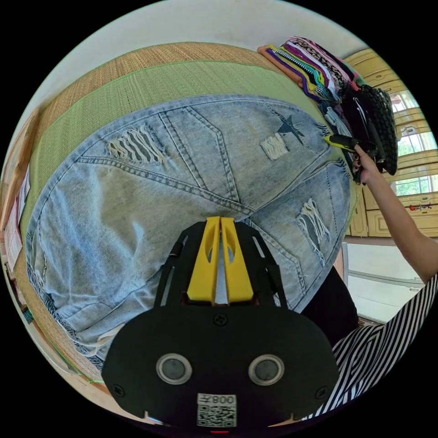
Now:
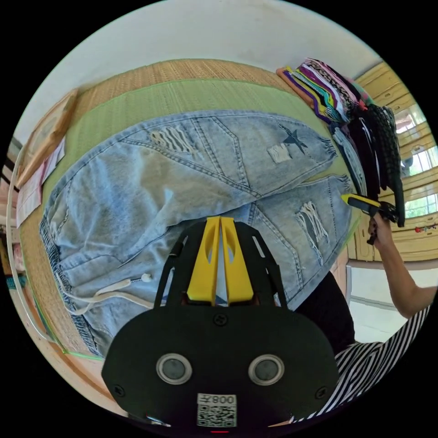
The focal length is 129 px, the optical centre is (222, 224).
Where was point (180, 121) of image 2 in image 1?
[145, 119]
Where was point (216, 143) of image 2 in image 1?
[194, 143]
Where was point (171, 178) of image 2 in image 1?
[139, 203]
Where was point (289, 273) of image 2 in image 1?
[291, 284]
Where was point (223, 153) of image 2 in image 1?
[204, 157]
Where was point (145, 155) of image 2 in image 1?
[102, 177]
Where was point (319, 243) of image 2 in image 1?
[320, 244]
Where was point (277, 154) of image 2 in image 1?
[272, 148]
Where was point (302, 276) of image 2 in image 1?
[305, 283]
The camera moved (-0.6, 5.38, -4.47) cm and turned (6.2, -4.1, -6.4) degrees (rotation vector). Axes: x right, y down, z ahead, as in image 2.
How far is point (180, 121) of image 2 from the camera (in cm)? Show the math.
Same point in image 1: (145, 119)
Lens distortion: too large to triangulate
Depth by eye ≈ 20.7 cm
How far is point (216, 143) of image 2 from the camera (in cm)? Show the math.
Same point in image 1: (194, 143)
Lens distortion: too large to triangulate
Depth by eye ≈ 22.2 cm
